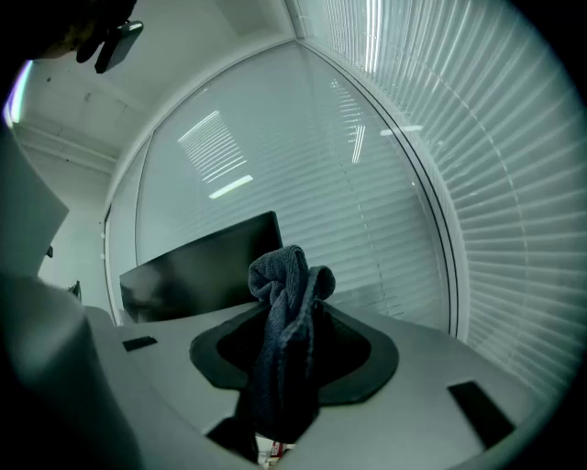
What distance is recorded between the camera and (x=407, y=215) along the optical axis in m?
0.27

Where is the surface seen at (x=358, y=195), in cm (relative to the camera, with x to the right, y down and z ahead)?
(15.0, -8.9, 29.9)

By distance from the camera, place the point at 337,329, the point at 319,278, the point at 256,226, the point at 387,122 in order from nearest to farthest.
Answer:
1. the point at 337,329
2. the point at 319,278
3. the point at 256,226
4. the point at 387,122

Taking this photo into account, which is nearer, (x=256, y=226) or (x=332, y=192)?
(x=256, y=226)

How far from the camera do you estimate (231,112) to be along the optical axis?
430 millimetres

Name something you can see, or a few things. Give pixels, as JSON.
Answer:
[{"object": "dark cloth", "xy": [285, 342]}]

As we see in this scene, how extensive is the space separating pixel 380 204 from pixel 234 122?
0.57m

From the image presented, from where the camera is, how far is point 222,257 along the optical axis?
0.16 m

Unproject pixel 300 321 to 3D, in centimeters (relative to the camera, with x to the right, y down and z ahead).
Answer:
(0.4, 5.5, 7.7)

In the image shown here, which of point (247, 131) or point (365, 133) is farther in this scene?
point (247, 131)

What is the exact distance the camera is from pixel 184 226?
16.95 inches

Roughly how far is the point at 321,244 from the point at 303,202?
11.0 cm

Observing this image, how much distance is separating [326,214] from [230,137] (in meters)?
0.44

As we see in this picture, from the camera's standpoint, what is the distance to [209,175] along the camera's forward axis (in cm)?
41.7

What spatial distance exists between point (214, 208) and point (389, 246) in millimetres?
494

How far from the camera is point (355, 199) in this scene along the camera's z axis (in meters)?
0.30

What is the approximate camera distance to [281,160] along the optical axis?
1.159 feet

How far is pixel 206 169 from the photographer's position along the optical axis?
1.392 feet
